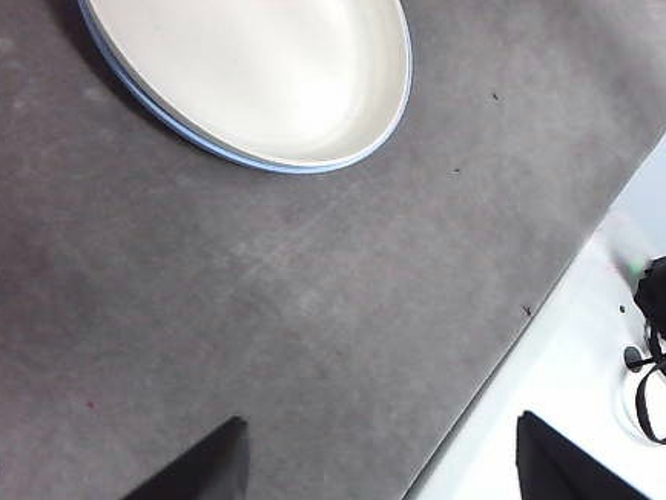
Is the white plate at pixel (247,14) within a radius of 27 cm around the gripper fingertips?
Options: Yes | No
No

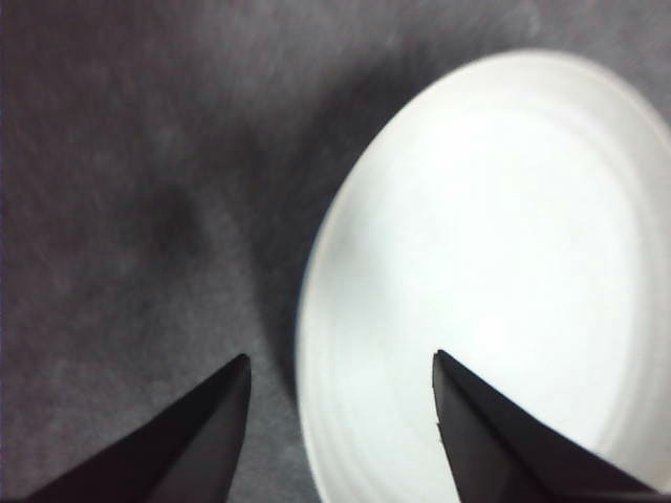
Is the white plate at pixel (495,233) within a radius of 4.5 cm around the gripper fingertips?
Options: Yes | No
No

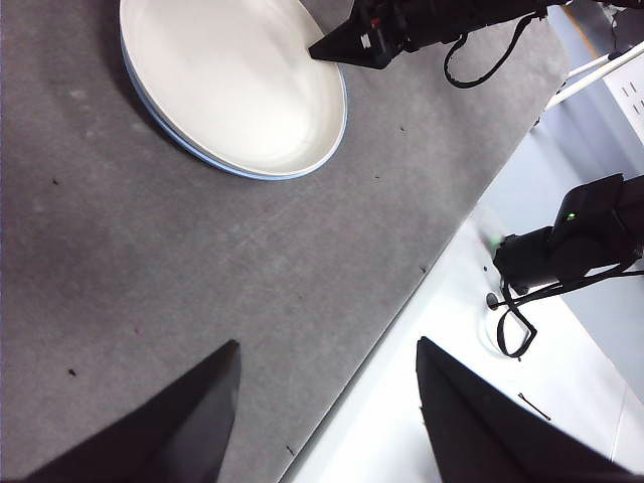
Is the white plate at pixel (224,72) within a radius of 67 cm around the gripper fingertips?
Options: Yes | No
Yes

